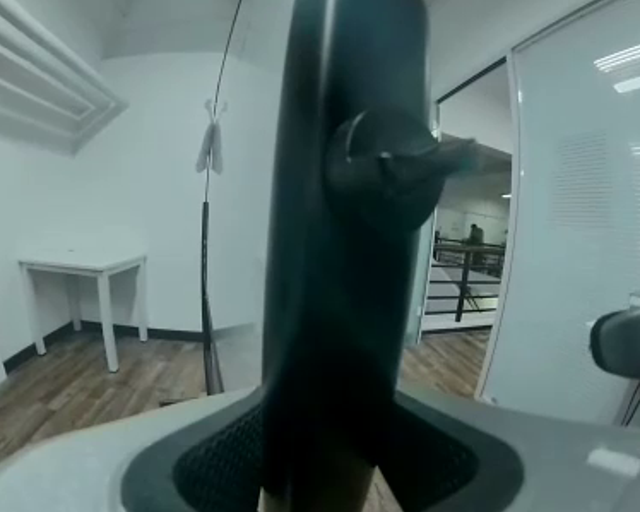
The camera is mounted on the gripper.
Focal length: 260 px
[request] the depth at the point at (502, 228) in feet? Digits only.
[reply] 9.6
[request] depth from camera for the point at (148, 331)
Give it in feet. Digits only.
[reply] 6.6
[request] How far away does the point at (459, 363) sit from the point where this was shot in feet? Digits only.
[reply] 6.5
[request] Estimate the distance from the camera to the point at (495, 257). Give it in feet. Digits only.
[reply] 9.8
[request] In this image, is the point at (548, 264) over 2 ft away from the camera?
[reply] yes
